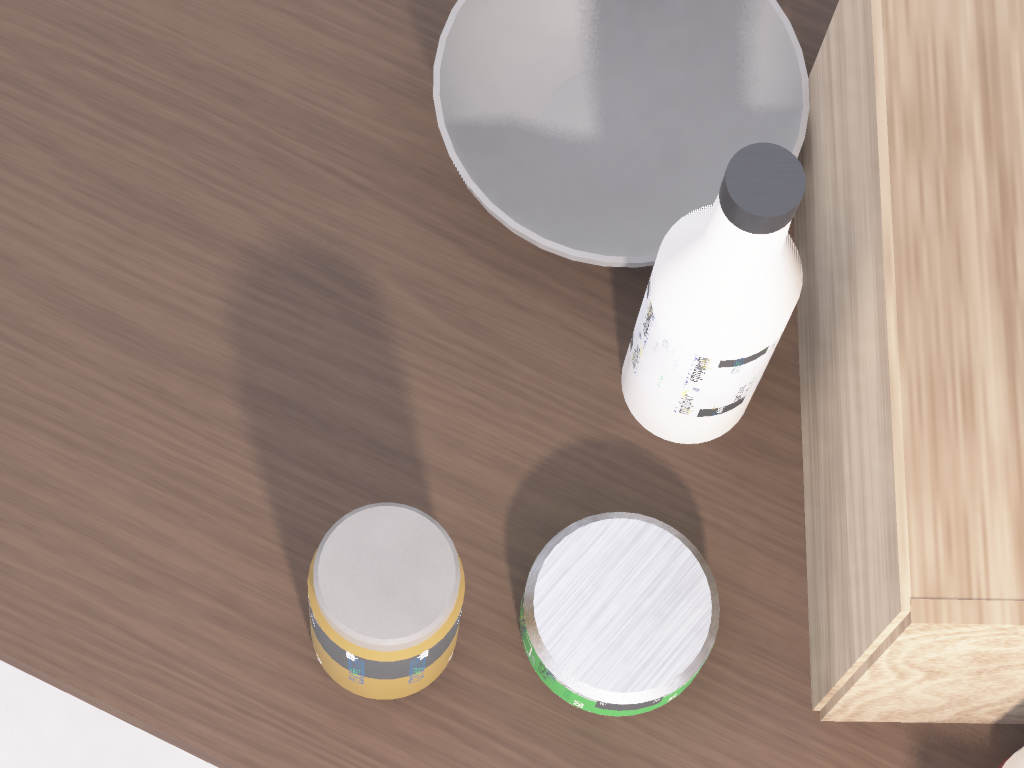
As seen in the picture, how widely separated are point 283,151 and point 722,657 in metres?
0.312

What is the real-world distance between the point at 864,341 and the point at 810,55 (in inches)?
9.69

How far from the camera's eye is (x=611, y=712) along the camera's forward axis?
105.8 centimetres

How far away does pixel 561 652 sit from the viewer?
1.042 meters

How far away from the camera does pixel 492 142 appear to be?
1141 mm

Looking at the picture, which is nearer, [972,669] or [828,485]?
[972,669]

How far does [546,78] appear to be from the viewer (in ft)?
3.812

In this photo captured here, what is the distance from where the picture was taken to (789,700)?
107.7cm

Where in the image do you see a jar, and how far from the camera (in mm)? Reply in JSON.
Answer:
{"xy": [385, 600], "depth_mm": 975}

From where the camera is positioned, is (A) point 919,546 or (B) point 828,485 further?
(B) point 828,485

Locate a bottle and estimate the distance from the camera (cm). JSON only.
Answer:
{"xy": [717, 301], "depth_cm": 96.5}

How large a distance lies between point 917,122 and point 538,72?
0.823ft

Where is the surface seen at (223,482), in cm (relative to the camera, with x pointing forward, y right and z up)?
(109.3, -12.9, -4.4)

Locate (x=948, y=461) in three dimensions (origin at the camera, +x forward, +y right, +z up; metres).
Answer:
(0.919, 0.164, -0.029)

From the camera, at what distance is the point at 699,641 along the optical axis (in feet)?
3.435

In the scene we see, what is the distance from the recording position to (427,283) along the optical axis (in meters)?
1.130

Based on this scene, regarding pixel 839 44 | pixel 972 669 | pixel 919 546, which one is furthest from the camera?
pixel 839 44

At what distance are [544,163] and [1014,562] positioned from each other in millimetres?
341

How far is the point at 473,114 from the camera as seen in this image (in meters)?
1.137
